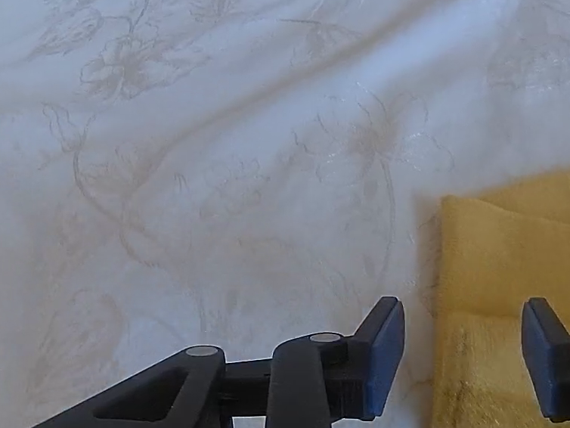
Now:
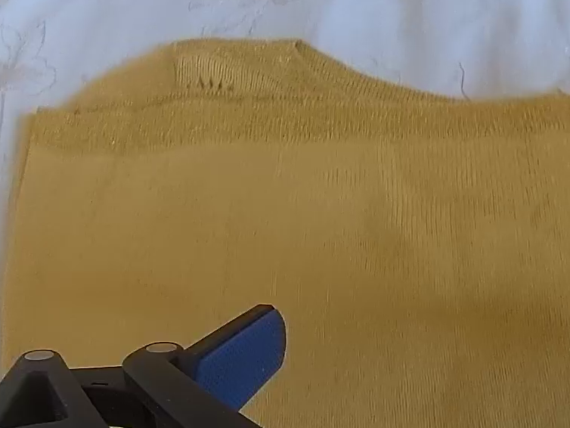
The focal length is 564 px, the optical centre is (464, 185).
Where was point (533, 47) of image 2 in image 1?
out of view
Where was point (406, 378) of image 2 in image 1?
out of view
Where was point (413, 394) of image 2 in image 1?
out of view
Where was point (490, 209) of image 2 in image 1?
out of view
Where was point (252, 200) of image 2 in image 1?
out of view
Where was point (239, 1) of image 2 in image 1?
out of view
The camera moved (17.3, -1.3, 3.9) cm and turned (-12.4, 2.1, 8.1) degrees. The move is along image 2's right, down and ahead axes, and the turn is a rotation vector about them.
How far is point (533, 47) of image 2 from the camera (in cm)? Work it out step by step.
In image 1: out of view, so can't triangulate
Depth ≈ 21.5 cm
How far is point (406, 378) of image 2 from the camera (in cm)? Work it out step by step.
In image 1: out of view, so can't triangulate
Depth ≈ 15.8 cm
